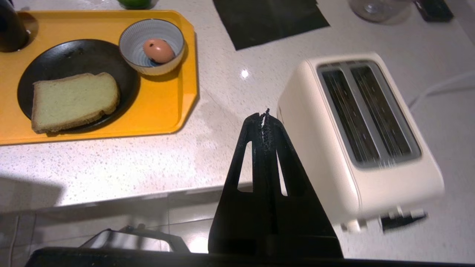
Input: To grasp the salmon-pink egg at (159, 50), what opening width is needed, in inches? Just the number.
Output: 2
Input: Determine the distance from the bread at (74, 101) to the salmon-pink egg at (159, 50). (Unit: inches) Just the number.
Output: 7
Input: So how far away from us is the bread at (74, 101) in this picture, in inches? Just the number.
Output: 16
